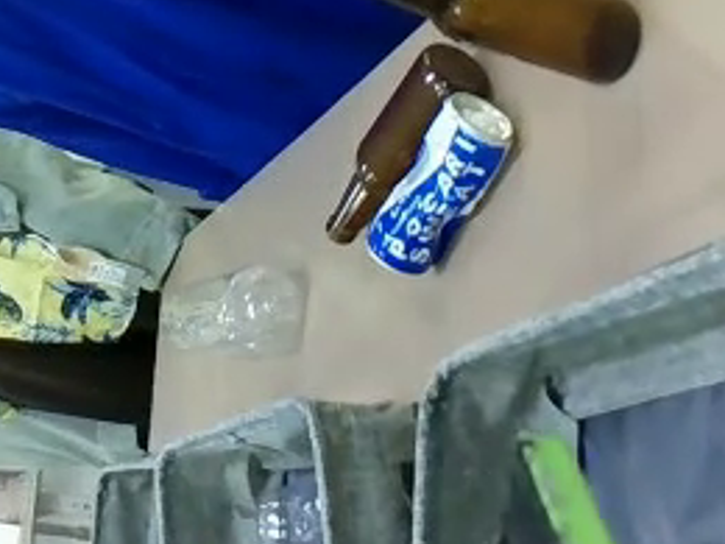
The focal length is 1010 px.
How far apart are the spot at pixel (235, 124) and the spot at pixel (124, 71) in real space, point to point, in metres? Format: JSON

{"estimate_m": 0.126}

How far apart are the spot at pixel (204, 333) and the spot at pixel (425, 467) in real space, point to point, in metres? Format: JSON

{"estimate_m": 0.598}

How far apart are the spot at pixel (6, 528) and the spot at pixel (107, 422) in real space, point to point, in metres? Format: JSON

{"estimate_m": 1.103}

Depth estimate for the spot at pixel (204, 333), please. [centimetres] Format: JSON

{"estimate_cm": 109.8}

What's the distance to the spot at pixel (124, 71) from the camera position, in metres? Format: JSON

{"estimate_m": 0.940}

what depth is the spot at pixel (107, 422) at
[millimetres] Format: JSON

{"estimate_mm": 1462}

